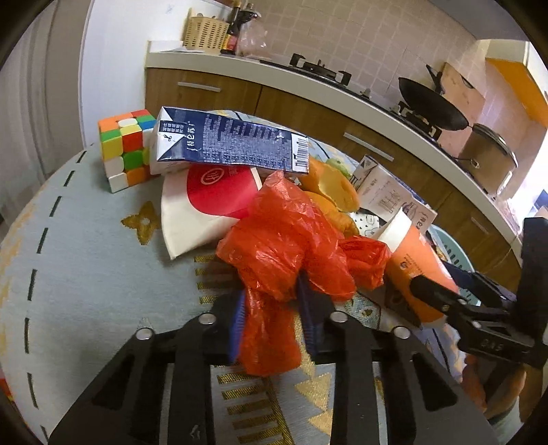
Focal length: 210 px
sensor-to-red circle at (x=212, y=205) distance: 138 mm
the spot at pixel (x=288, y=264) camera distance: 103 mm
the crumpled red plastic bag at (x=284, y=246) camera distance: 106 mm
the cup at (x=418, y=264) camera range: 139 mm
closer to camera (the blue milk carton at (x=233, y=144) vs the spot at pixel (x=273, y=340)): the spot at pixel (x=273, y=340)
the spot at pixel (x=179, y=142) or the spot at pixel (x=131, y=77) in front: the spot at pixel (x=179, y=142)
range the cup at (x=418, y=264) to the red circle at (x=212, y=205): 164 mm
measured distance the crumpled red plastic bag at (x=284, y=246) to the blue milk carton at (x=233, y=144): 84 mm
